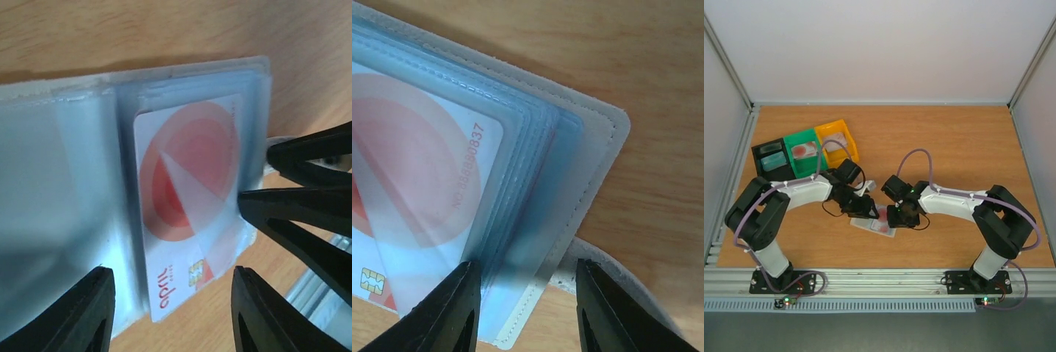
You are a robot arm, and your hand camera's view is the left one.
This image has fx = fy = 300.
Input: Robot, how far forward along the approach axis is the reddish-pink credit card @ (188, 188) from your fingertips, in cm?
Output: 3.1 cm or so.
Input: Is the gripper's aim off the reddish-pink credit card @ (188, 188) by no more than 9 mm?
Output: No
